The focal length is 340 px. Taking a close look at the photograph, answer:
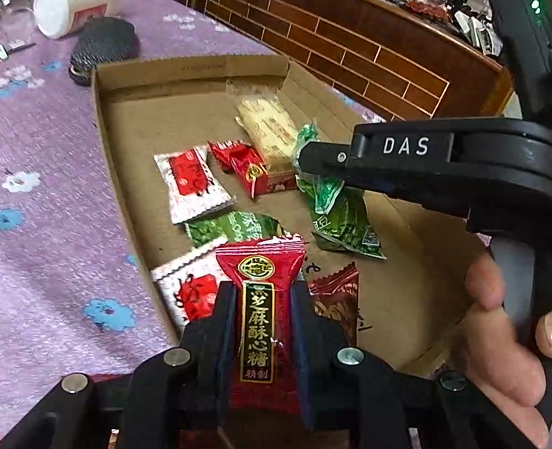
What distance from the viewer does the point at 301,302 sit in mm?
107

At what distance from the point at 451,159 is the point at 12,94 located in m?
0.355

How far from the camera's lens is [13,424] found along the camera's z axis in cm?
9.6

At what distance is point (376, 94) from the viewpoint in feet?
2.826

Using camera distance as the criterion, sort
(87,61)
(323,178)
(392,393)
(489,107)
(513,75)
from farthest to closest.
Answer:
1. (489,107)
2. (87,61)
3. (323,178)
4. (513,75)
5. (392,393)

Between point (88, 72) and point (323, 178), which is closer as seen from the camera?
point (323, 178)

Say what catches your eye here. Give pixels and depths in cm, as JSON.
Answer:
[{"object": "black case", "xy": [106, 46], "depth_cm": 27.0}, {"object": "cardboard box", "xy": [177, 74], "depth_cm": 27.8}, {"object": "red candy packet", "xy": [259, 317], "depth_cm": 11.4}]

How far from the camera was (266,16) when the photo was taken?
0.941 meters

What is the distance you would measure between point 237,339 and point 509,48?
0.143 metres

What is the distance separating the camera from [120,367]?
13.5 centimetres

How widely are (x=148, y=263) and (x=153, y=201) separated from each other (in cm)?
4.7

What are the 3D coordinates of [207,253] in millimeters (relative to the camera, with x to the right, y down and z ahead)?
(-31, 13, 148)

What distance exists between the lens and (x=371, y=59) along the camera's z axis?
0.811m

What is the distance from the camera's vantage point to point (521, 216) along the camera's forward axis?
0.305 feet

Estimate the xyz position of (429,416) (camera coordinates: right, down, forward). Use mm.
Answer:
(37, 47, 66)

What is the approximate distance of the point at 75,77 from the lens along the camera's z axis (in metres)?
0.259

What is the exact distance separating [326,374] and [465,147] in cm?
7.4
